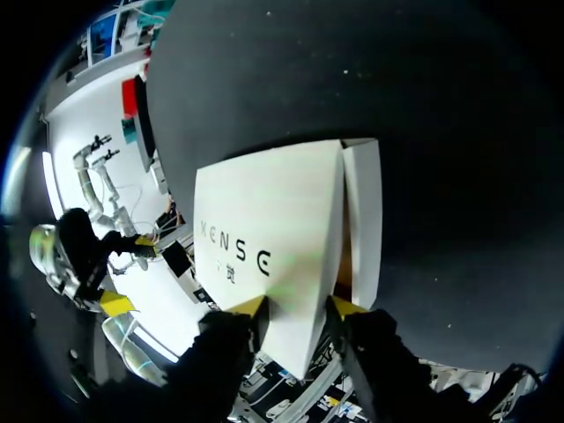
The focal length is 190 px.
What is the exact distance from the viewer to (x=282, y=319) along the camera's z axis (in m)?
0.105

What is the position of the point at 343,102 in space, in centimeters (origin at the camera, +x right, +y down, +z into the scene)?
(3.0, -7.6, 9.3)

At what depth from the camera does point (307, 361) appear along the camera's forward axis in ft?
0.320

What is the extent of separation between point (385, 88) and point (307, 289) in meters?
0.119

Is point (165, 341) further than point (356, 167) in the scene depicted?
Yes

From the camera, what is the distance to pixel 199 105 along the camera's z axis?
19.6cm

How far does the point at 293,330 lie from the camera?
10.0 cm

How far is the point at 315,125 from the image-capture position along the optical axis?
0.115 metres

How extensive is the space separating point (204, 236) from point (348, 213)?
0.159 meters

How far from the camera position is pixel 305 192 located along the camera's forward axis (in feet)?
0.291

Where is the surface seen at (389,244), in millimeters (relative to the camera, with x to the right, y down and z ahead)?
(70, 14, 122)

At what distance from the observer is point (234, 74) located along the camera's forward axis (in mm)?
130

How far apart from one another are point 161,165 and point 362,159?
780mm

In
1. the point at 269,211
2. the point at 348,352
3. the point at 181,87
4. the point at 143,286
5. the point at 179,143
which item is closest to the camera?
the point at 348,352

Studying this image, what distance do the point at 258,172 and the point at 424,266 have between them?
13.4 cm

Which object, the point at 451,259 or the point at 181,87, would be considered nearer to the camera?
the point at 451,259

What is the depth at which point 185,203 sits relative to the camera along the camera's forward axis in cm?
49.7

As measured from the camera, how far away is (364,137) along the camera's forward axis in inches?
3.84

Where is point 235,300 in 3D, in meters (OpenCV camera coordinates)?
(-0.051, 0.064, 0.146)

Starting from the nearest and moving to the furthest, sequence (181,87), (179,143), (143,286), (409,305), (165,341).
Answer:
(409,305)
(181,87)
(179,143)
(143,286)
(165,341)

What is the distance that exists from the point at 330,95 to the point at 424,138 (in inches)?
2.50

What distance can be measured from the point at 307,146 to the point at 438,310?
0.544ft

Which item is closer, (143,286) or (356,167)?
(356,167)
